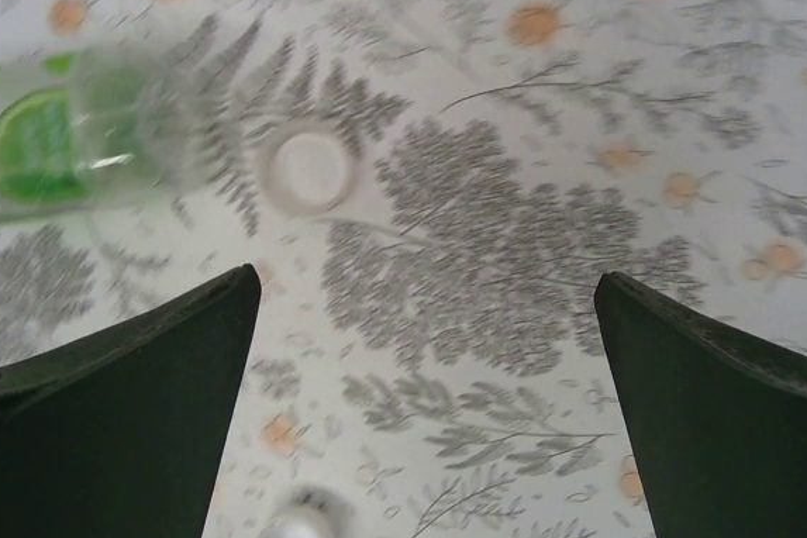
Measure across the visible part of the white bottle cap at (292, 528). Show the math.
Actual size ≈ 2.9 cm
Opposite edges: (265, 528), (331, 528)
Size in pixels = 331 − 265 = 66 px
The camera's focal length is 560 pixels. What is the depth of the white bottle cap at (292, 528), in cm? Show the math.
Distance from the camera = focal length × actual size / size in pixels = 560 × 2.9 / 66 = 24.6 cm
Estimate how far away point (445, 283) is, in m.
0.233
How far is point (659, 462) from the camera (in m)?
0.108
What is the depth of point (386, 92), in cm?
24.4
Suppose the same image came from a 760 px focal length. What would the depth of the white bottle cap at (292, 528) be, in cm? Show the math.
Distance from the camera = focal length × actual size / size in pixels = 760 × 2.9 / 66 = 33.4 cm
